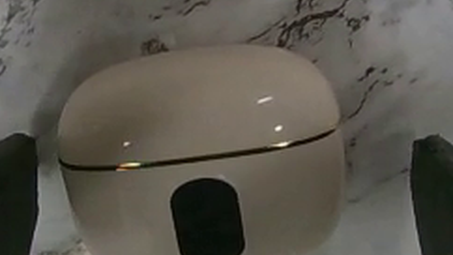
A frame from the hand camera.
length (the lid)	0.05 meters.
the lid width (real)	0.02 meters.
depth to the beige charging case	0.13 meters.
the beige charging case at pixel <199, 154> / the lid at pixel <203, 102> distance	0.01 meters.
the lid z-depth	0.13 meters.
